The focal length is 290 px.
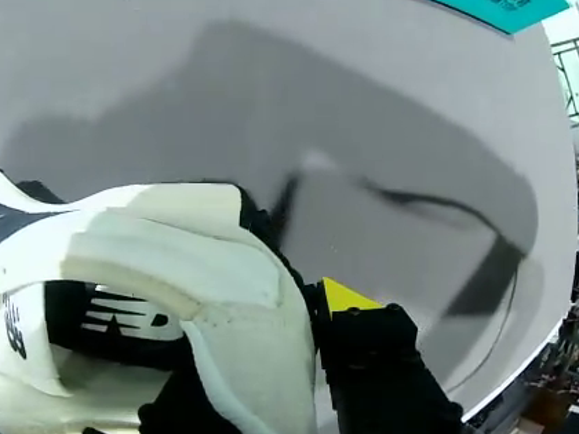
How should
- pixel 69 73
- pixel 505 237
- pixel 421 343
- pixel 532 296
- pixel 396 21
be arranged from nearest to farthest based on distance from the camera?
pixel 69 73, pixel 396 21, pixel 421 343, pixel 505 237, pixel 532 296

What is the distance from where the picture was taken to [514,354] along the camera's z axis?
35.5 cm

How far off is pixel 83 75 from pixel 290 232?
0.667 ft

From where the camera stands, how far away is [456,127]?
266 millimetres

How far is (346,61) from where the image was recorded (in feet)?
0.734

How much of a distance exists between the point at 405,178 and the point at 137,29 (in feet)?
0.862

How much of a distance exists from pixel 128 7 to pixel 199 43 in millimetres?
76

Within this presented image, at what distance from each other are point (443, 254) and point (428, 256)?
0.023 metres

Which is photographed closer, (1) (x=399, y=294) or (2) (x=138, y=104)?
(2) (x=138, y=104)

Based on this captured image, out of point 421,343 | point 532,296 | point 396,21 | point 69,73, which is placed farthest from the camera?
point 532,296

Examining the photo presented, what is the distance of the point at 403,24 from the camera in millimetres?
241

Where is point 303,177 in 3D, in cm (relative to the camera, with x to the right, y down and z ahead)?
(1.1, -3.0, 21.9)

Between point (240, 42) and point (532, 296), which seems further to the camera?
point (532, 296)

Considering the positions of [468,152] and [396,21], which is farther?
[468,152]

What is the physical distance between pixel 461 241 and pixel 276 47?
26.5 cm

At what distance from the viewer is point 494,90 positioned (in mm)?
290

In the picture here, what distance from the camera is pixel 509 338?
337mm

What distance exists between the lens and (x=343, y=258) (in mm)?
232

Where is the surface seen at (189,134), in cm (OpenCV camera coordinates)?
(-7.1, -5.7, 19.2)

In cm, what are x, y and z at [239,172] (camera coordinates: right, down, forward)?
(-3.6, -3.1, 20.4)

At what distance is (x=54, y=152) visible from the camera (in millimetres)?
161

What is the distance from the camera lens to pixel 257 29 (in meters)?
0.199
